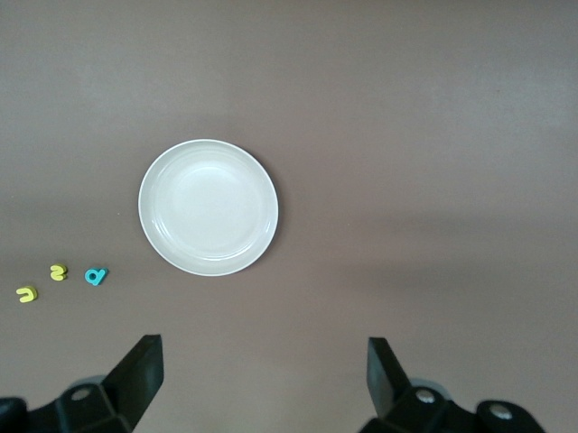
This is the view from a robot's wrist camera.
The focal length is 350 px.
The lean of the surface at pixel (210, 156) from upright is 68 deg.
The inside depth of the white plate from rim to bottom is 0.019 metres.
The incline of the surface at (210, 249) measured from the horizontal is 3 deg.
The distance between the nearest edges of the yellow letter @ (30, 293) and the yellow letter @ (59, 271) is 0.040 metres.
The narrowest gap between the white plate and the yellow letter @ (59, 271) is 0.149 metres.
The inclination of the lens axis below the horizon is 77 deg.
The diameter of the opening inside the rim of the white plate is 0.187 metres.
